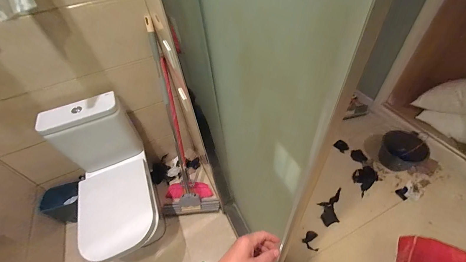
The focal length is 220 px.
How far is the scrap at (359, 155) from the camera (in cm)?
163.2
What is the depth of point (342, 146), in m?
1.696
